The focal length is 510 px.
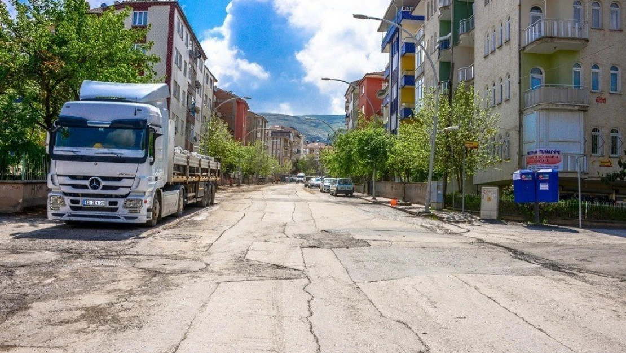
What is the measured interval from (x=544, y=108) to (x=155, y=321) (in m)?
24.0

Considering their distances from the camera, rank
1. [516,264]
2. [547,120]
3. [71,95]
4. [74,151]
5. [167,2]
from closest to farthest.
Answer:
1. [516,264]
2. [74,151]
3. [71,95]
4. [547,120]
5. [167,2]

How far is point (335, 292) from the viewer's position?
22.4ft

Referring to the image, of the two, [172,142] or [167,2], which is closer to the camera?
[172,142]

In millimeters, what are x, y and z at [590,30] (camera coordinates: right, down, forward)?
(14167, -7437, 25859)

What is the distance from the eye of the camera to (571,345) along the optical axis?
482 centimetres

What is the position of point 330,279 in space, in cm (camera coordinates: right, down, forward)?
(26, 157, 769)

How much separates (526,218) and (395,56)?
3664 centimetres

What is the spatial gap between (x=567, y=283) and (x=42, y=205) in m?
17.4

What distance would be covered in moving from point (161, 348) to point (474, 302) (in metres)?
3.97

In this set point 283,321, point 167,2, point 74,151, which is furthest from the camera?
point 167,2

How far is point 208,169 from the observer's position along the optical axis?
24000mm

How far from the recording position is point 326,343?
463cm

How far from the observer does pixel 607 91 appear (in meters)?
25.8

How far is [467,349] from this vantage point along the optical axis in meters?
4.60

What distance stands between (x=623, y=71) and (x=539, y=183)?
11.2 m

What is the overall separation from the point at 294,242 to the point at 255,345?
7673 mm

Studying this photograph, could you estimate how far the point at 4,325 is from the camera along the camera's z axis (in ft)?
15.9

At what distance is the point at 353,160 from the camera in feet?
151

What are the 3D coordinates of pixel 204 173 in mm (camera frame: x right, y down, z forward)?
(-4945, -154, 23047)

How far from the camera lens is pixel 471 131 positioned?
84.1 feet

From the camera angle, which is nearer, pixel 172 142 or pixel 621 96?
pixel 172 142

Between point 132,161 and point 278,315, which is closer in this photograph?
point 278,315
